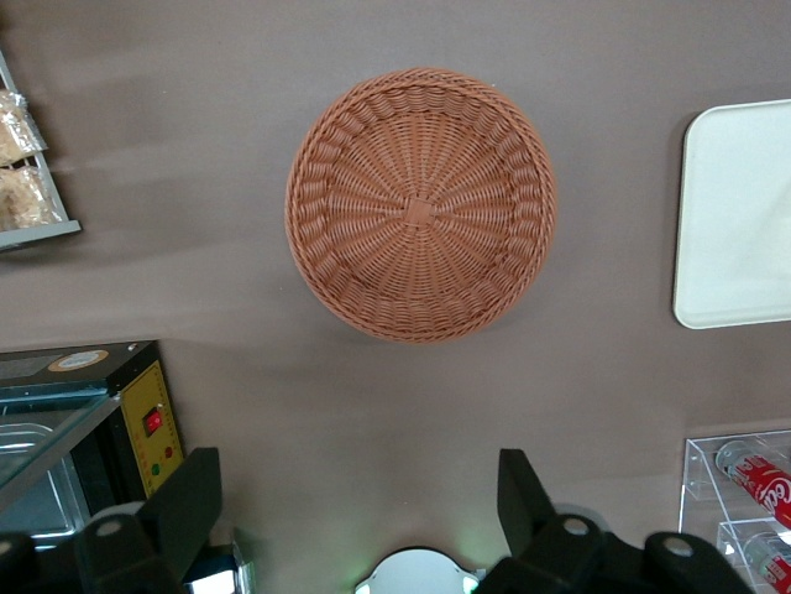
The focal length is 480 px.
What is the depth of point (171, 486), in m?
0.12
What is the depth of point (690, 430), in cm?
66.0
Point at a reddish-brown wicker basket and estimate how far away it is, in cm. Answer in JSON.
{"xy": [422, 198], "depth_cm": 55.8}
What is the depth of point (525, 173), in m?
0.52
